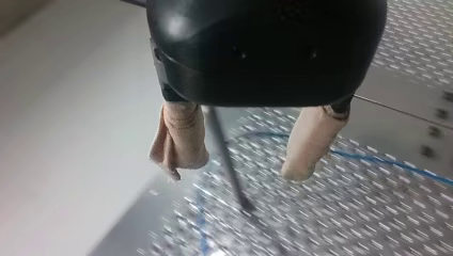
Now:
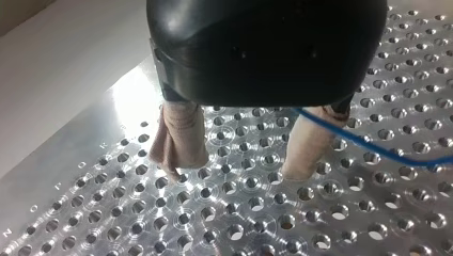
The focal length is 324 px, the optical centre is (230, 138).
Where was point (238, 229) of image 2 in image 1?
out of view
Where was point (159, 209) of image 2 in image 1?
out of view
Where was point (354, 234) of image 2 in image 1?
out of view
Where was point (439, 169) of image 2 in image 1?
out of view
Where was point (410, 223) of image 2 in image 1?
out of view
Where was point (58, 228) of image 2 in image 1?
out of view
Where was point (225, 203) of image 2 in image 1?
out of view
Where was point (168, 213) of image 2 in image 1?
out of view
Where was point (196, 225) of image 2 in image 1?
out of view
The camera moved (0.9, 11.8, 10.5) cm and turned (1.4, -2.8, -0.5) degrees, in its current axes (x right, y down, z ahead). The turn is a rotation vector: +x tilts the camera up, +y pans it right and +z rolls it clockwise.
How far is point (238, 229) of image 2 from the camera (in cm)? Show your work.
Same point in image 1: out of view, so can't triangulate
Depth by eye ≈ 17.7 cm
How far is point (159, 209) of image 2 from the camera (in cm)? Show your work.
Same point in image 1: out of view, so can't triangulate
Depth by eye ≈ 19.5 cm
